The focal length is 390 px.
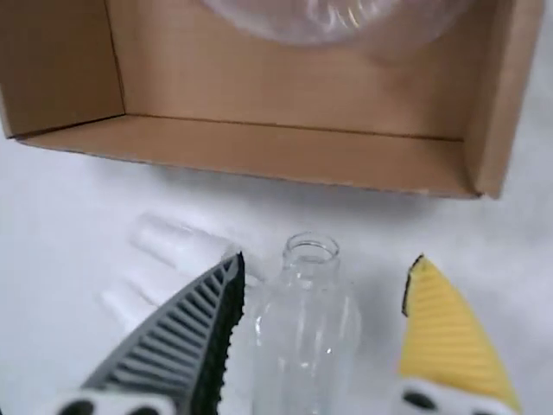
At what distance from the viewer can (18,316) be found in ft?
1.18

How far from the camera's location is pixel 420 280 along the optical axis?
0.11 meters

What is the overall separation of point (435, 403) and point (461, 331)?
0.082 feet

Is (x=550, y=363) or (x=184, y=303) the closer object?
(x=184, y=303)

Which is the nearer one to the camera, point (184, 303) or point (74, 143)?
point (184, 303)

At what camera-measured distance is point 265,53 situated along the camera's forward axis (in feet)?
0.55

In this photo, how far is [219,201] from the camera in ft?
0.67

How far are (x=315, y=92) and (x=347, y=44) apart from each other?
0.90 inches

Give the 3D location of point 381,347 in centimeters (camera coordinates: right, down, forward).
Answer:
(5.0, 6.6, 18.8)

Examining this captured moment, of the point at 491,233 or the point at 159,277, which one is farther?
the point at 159,277

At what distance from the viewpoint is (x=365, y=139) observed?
6.03 inches

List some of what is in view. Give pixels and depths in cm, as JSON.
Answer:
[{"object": "cardboard box", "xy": [260, 156], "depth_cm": 13.8}]

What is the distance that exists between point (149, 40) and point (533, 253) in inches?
7.44

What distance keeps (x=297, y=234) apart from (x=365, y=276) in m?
0.04

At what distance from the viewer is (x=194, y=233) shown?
21.5cm

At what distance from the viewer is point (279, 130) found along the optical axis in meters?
0.17

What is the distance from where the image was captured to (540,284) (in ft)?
0.48

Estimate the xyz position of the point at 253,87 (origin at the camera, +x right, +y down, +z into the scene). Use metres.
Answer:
(-0.011, -0.055, 0.175)
